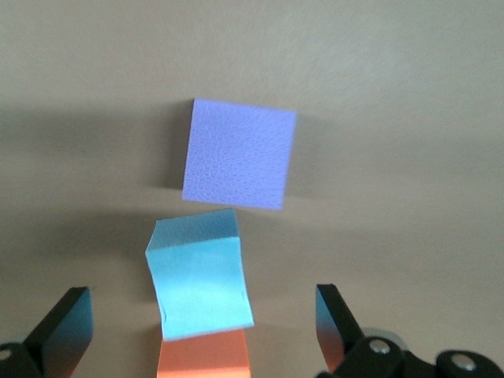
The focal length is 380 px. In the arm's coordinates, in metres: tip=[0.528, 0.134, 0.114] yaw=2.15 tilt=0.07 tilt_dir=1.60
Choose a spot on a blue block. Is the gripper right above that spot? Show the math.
Blue block: at (192, 252)
Going straight down, the gripper lands at: (203, 244)
Offset right in the image ~ -0.006 m
Offset up in the image ~ -0.004 m
Image right, in the arm's axes = (cos(yaw), sin(yaw)) = (cos(2.15), sin(2.15)) = (-0.547, 0.837)
Image up, in the arm's axes = (-sin(yaw), cos(yaw)) = (-0.837, -0.547)
Move = offset right * image right + offset up * image up = -0.006 * (-0.547, 0.837) + (-0.004) * (-0.837, -0.547) = (0.007, -0.003) m
Target = tip + move = (0.528, 0.134) + (0.007, -0.003) = (0.535, 0.131) m
Length of the move = sqrt(0.007**2 + (-0.003)**2) = 0.008 m
Lined up (within 0.02 m)? 0.008 < 0.02, so yes
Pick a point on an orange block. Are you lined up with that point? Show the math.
Orange block: at (212, 360)
Going straight down, the gripper lands at: (203, 244)
Offset right in the image ~ 0.003 m
Offset up in the image ~ -0.098 m
Image right, in the arm's axes = (cos(yaw), sin(yaw)) = (cos(2.15), sin(2.15)) = (-0.547, 0.837)
Image up, in the arm's axes = (-sin(yaw), cos(yaw)) = (-0.837, -0.547)
Move = offset right * image right + offset up * image up = 0.003 * (-0.547, 0.837) + (-0.098) * (-0.837, -0.547) = (0.080, 0.056) m
Target = tip + move = (0.528, 0.134) + (0.080, 0.056) = (0.608, 0.190) m
Length of the move = sqrt(0.080**2 + 0.056**2) = 0.098 m
Lined up (within 0.02 m)? 0.098 >= 0.02, so no
